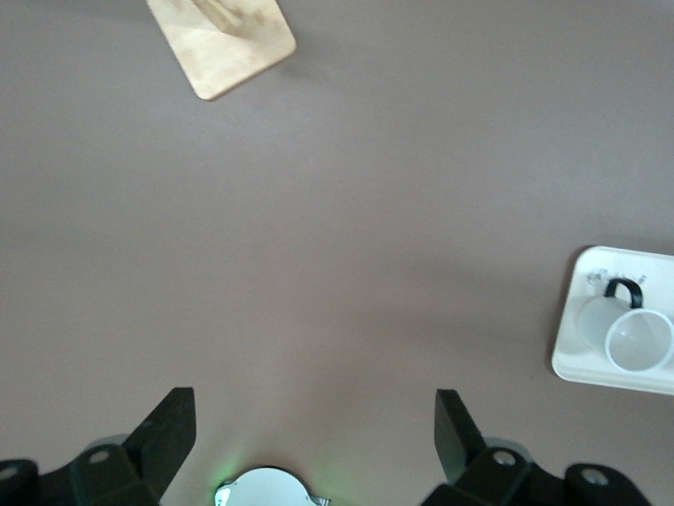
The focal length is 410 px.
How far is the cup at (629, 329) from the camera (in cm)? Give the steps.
True size ≈ 8.9 cm
Edge pixels: (603, 355), (650, 310)
Size in pixels = √((650 - 603)² + (355 - 310)²) = 65 px
Depth = focal length × true size / size in pixels = 410 × 8.9 / 65 = 56.1 cm
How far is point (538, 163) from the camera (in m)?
0.604
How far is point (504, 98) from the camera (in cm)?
58.8
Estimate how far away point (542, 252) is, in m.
0.628
